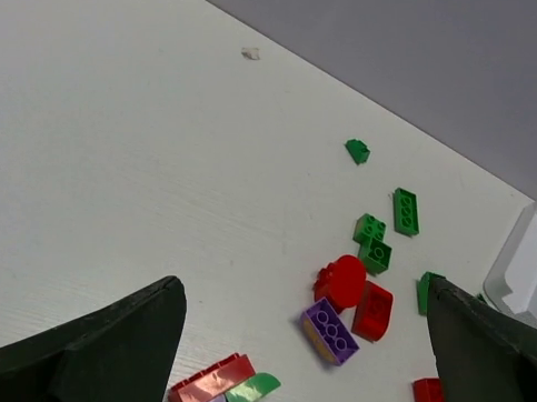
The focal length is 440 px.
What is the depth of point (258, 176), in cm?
49.5
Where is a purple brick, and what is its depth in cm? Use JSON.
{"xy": [334, 342], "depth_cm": 42.7}
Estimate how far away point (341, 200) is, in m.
0.546
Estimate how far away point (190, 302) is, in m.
0.394
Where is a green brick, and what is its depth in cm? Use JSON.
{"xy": [403, 200], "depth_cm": 59.1}
